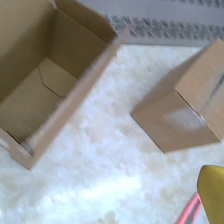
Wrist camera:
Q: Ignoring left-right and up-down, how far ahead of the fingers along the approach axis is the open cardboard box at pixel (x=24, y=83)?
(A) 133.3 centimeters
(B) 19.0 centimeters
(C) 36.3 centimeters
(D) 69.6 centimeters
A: C
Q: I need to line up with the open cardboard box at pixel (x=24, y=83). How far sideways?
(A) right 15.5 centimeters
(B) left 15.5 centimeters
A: B
